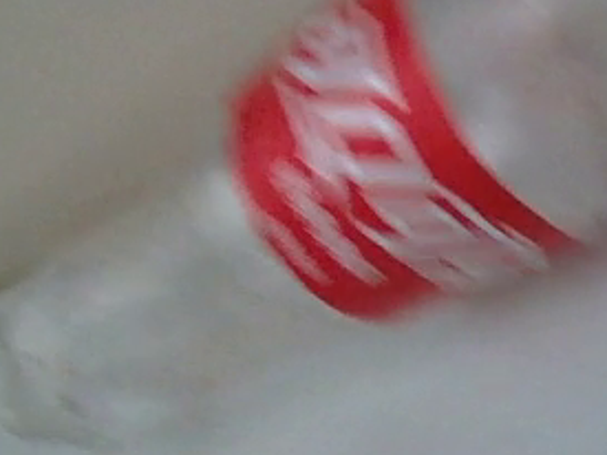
Subtracting the depth of point x=363, y=98 from that of point x=563, y=268 gives 0.030m.
Going straight from point x=241, y=290 to point x=111, y=144 covers 0.093m.
The z-distance from the camera to point x=336, y=98 is 0.149m.
Between point x=241, y=290 and point x=111, y=144, the one that comes first in depth is point x=241, y=290.
